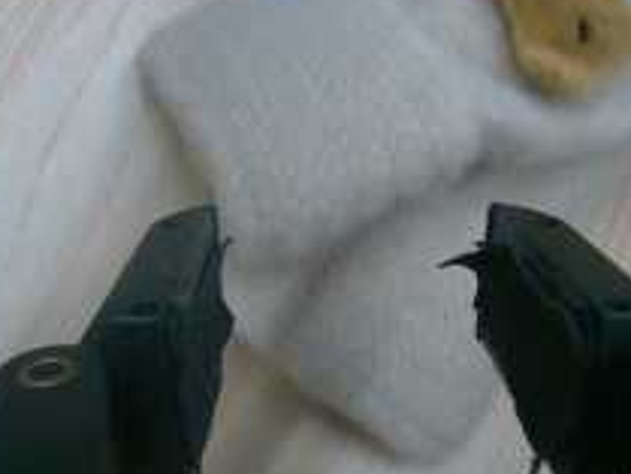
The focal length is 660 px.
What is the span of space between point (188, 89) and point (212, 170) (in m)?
0.023

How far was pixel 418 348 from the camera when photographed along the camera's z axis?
0.493 feet

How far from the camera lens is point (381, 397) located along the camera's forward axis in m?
0.147

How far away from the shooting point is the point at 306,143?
14.6 cm

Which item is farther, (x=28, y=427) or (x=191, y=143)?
(x=191, y=143)

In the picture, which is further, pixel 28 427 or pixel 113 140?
pixel 113 140

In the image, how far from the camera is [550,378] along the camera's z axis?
8.1 centimetres

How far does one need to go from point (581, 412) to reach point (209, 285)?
50 millimetres

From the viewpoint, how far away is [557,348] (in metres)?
0.079

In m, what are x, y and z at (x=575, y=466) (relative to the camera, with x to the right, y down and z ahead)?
(0.031, 0.028, 0.077)

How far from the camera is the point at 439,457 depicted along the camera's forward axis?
14.8cm

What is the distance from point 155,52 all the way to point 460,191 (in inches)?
3.25

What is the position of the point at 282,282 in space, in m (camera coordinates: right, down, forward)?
(-0.007, 0.010, 0.147)

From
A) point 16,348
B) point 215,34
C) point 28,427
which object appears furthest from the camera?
point 215,34

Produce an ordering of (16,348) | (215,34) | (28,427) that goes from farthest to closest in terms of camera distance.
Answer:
(215,34) → (16,348) → (28,427)

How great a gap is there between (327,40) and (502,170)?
0.054 m

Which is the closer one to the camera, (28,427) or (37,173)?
(28,427)

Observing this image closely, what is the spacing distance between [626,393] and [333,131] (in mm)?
89

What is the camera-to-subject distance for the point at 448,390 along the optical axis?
15.1 centimetres

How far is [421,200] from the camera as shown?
0.513 ft

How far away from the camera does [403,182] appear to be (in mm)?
148

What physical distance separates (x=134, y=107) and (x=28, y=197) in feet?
0.109

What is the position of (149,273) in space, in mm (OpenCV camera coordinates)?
(-22, 5, 86)
